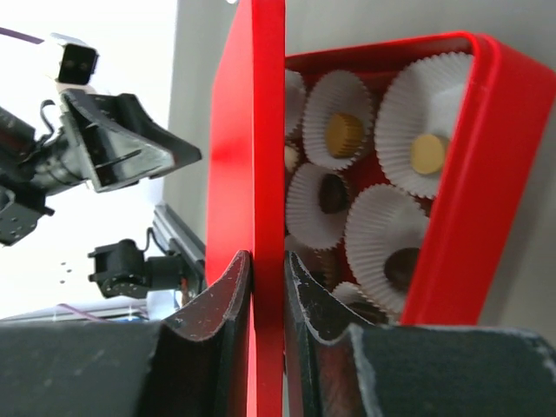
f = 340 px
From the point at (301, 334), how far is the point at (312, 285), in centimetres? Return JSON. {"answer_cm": 3.8}
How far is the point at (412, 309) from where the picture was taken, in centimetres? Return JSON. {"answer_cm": 15.6}
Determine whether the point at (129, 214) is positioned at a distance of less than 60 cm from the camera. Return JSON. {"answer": false}
